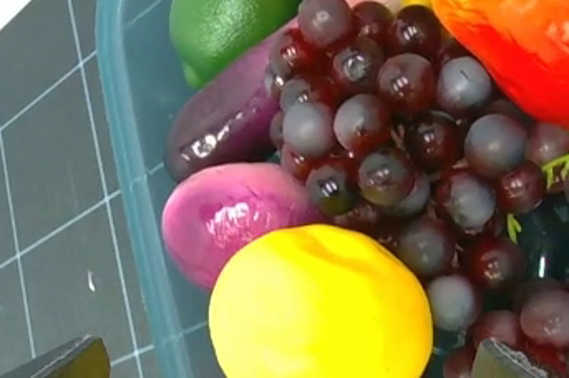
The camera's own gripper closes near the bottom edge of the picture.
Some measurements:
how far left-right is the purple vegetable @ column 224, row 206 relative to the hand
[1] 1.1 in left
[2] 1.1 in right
[1] 1.1 in left

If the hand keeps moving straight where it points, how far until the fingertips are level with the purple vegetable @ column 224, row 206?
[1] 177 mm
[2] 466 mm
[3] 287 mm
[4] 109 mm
[4] 109 mm

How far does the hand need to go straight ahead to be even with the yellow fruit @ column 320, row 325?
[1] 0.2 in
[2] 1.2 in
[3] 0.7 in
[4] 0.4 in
[2] 1.2 in

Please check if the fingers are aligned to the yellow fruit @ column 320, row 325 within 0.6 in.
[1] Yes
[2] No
[2] No

